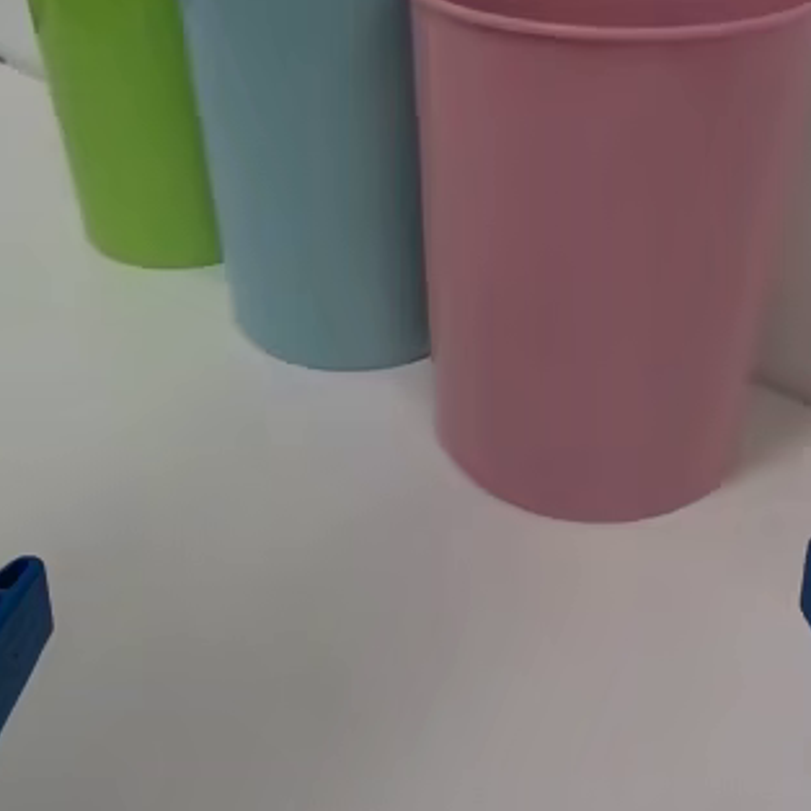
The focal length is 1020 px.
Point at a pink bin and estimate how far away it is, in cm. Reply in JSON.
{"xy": [618, 218], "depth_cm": 36.7}
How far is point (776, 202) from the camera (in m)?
0.389
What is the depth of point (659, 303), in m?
0.390
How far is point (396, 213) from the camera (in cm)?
49.4
